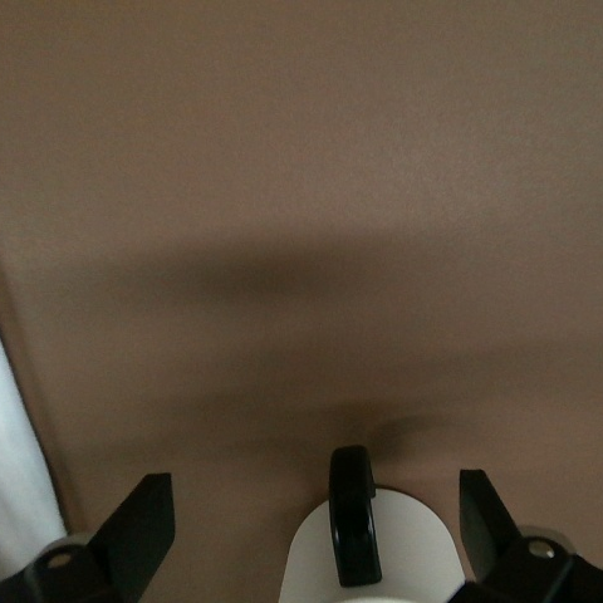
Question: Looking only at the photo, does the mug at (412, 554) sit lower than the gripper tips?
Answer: yes

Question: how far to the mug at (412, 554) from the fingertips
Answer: about 0.069 m

